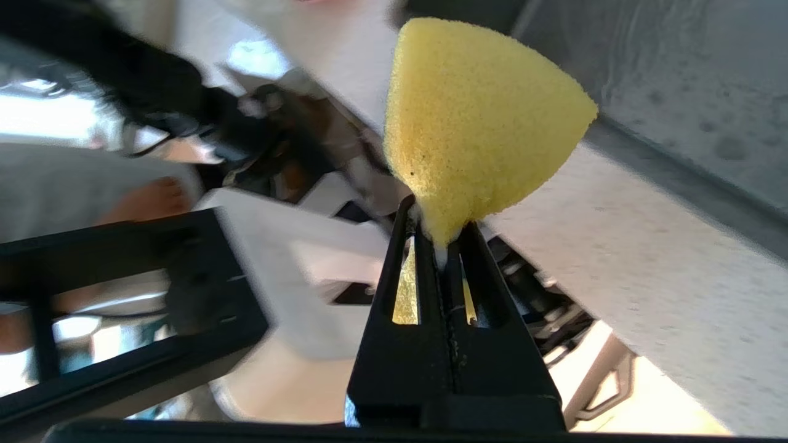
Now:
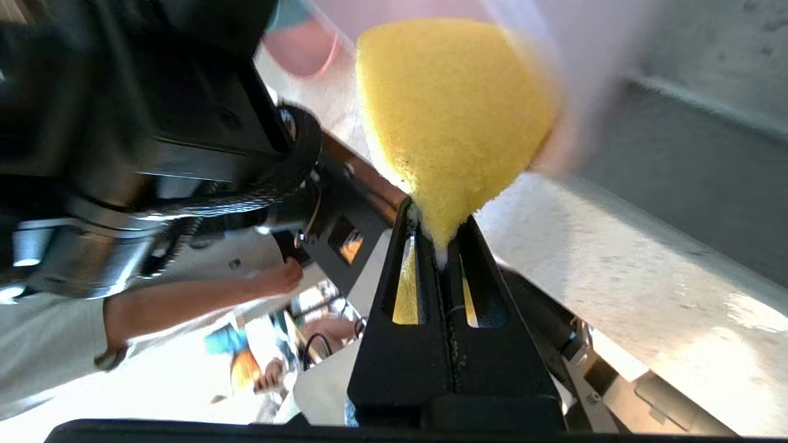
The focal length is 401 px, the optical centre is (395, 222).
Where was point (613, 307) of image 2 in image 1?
[530, 220]
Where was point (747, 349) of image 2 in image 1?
[632, 241]
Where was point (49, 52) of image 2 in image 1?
out of view
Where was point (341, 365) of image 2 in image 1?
[268, 206]
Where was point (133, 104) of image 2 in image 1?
out of view
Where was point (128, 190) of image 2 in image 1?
out of view
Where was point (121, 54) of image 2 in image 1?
out of view
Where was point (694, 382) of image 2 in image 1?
[586, 287]
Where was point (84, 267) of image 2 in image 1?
out of view
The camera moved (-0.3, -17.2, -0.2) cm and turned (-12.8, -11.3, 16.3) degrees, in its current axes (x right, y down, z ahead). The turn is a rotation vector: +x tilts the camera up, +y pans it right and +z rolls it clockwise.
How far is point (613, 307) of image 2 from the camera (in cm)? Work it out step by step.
Match in image 1: (530, 220)
Lens distortion: small
Corrected for the turn = (530, 220) rotated by (12.8, 11.3, -16.3) degrees = (612, 69)
Disparity in y = 69 - 307 = -238 px
Pixels from centre = 69 - 222 = -153 px
Depth = (focal length * move down - pixels from centre * move ahead) / disparity = (401 * (-17.2) - (-153) * (-0.2)) / (-238) = (-6897.2 - 30.6) / (-238) = -6927.8 / (-238) = 29.1 cm
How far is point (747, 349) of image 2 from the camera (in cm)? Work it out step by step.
Match in image 1: (632, 241)
Lens distortion: small
Corrected for the turn = (632, 241) rotated by (12.8, 11.3, -16.3) degrees = (747, 53)
Disparity in y = 53 - 349 = -296 px
Pixels from centre = 53 - 222 = -169 px
Depth = (focal length * move down - pixels from centre * move ahead) / disparity = (401 * (-17.2) - (-169) * (-0.2)) / (-296) = (-6897.2 - 33.8) / (-296) = -6931 / (-296) = 23.4 cm
